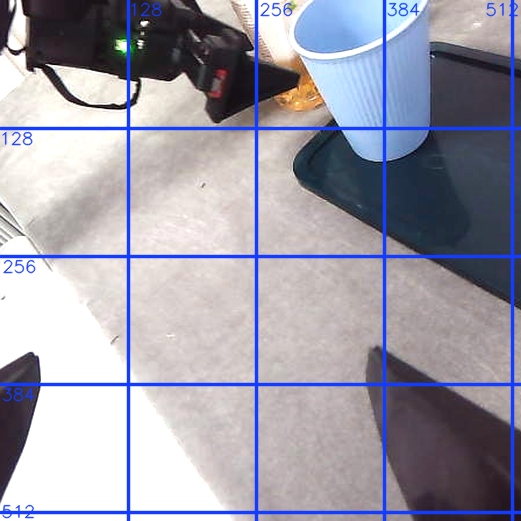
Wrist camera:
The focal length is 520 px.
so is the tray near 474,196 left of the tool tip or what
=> No
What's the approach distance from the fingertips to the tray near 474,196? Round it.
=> About 8 inches
